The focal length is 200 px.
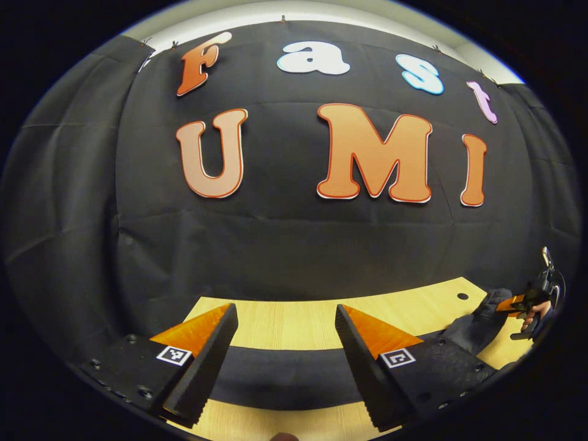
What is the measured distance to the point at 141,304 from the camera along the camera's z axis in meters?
0.55

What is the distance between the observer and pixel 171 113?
0.50 meters

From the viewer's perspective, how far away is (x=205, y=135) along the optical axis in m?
0.52

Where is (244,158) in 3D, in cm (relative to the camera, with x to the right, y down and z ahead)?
(-14.1, -20.3, 52.8)

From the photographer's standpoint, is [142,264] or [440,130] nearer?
[440,130]

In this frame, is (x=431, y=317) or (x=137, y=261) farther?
(x=137, y=261)

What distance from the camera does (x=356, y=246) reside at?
0.56 metres

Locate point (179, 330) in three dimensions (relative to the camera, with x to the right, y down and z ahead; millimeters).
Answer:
(-68, 74, 84)

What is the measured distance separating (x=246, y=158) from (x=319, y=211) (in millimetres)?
274

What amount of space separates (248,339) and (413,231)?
1.964 ft

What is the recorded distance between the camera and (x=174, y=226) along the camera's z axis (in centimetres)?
59.9

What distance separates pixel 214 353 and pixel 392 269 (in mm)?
613

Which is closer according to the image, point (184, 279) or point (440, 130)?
point (440, 130)

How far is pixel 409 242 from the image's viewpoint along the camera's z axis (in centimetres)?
52.7

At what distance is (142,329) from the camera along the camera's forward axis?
50.2cm

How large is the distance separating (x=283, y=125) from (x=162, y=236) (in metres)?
0.59

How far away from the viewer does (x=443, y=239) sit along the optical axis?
0.50 m
